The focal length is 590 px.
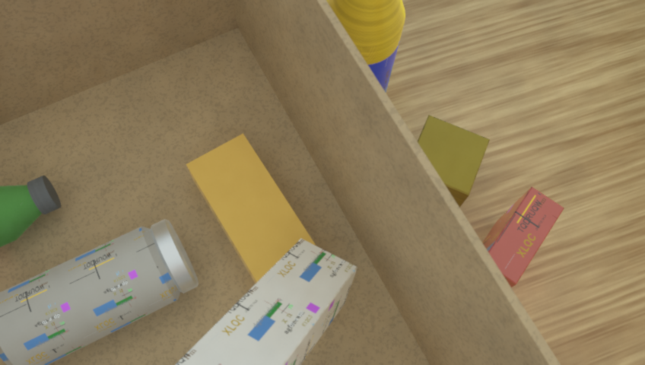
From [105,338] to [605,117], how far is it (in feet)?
1.615

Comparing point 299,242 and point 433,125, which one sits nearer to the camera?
point 299,242

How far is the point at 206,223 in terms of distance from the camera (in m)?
0.509

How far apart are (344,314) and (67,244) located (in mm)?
242

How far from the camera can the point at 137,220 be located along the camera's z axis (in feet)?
1.666

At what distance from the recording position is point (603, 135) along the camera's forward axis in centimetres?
55.7

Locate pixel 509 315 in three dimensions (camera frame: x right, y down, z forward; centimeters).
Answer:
(9.0, 6.4, 28.2)

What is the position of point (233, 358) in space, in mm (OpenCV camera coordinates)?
(-50, 99, 329)

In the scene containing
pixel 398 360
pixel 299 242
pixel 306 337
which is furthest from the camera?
pixel 398 360

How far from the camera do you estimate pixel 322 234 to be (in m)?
0.509

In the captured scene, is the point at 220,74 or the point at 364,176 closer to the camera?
the point at 364,176

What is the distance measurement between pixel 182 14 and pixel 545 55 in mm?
355

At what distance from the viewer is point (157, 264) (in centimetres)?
43.2

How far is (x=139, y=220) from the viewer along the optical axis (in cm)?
50.8

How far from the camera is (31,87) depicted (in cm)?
51.4

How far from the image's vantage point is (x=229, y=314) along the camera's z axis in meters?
0.356

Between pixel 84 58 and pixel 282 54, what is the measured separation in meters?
0.184
